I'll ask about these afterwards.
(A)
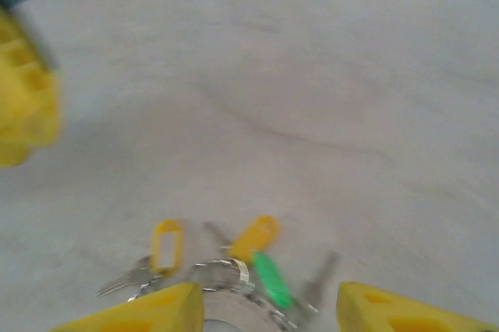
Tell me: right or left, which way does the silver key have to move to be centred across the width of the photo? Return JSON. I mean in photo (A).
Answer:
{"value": "right"}
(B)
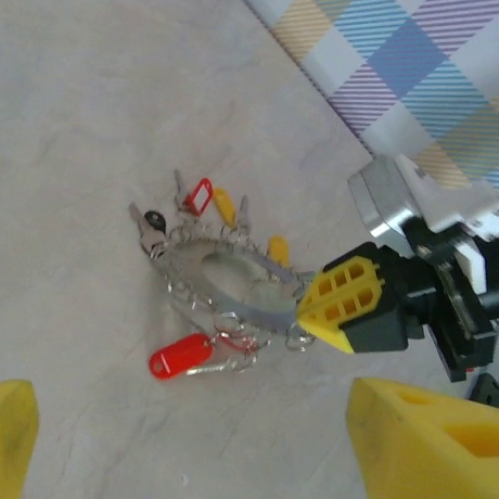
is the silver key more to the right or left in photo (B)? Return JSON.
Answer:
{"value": "left"}
